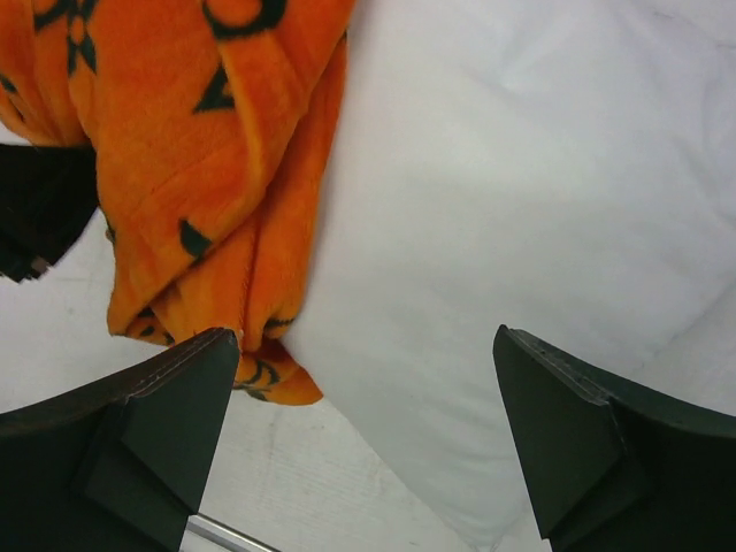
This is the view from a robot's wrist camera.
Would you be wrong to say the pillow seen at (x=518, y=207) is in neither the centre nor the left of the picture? no
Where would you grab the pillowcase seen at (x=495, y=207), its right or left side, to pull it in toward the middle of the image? left
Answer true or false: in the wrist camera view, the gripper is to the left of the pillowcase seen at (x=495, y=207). true
